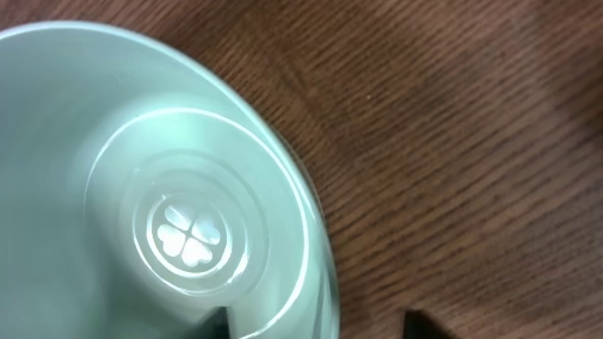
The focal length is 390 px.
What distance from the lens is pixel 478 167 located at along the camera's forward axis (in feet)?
0.362

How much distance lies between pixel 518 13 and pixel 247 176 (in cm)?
9.2

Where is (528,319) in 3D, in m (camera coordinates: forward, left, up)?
(0.112, -0.070, -0.046)

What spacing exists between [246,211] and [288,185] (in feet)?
0.059

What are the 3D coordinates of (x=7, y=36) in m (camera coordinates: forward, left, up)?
(0.090, 0.064, 0.029)

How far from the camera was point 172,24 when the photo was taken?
0.425ft

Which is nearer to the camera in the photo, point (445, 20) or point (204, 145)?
point (445, 20)

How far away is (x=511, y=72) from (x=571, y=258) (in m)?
0.057

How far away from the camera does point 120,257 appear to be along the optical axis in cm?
14.3

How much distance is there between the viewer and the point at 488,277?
0.114 m

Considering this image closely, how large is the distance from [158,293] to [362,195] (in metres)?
0.084

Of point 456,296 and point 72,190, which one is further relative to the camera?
point 72,190

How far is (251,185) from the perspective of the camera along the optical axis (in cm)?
12.7

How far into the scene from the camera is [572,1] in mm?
99

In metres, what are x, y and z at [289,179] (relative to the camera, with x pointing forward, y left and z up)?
(0.123, 0.004, -0.003)

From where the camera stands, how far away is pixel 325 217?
12.5cm

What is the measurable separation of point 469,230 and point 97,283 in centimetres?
12.9

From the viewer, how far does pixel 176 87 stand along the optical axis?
4.68 inches

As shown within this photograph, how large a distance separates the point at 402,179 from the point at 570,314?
0.065 meters

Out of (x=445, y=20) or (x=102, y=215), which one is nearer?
(x=445, y=20)

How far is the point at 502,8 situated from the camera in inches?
4.07
